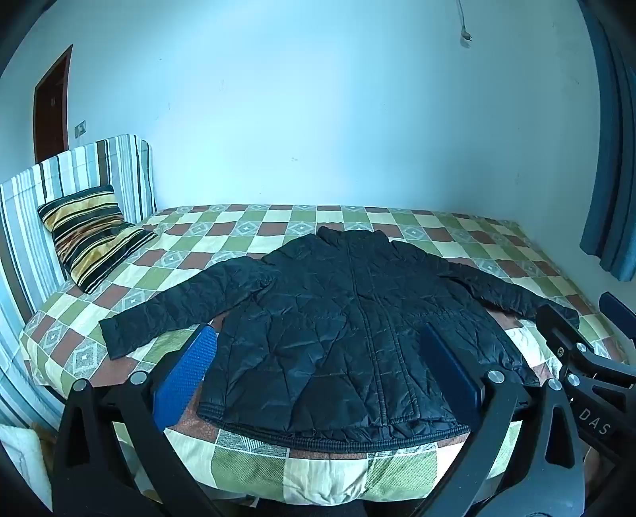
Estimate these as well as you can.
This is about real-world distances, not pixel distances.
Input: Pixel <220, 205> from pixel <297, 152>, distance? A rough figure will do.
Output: 44 cm.
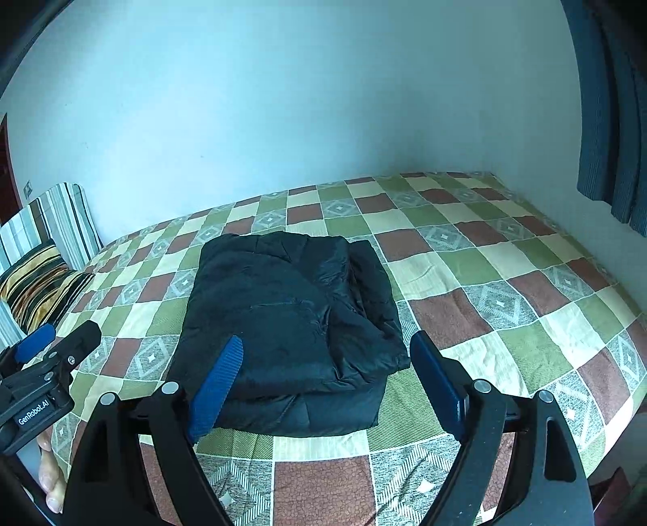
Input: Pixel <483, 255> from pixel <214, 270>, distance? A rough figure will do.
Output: 51 cm.
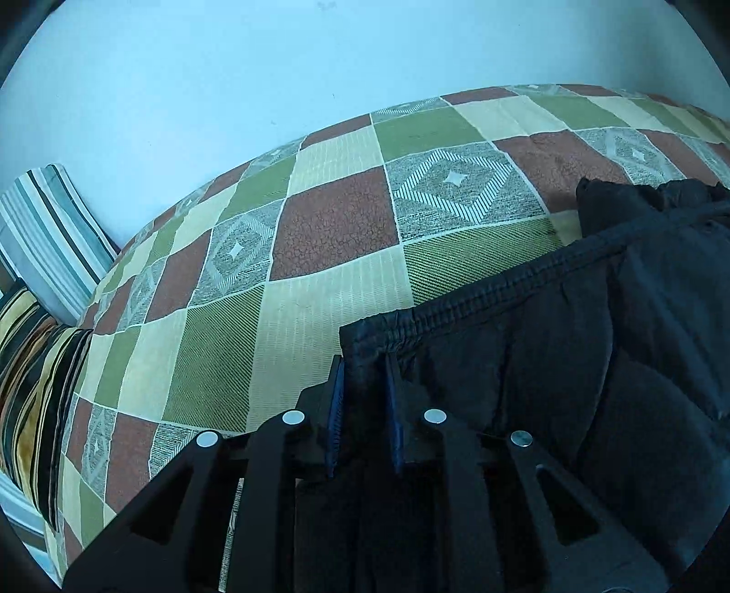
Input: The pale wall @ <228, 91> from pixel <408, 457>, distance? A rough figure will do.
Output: 52 cm.
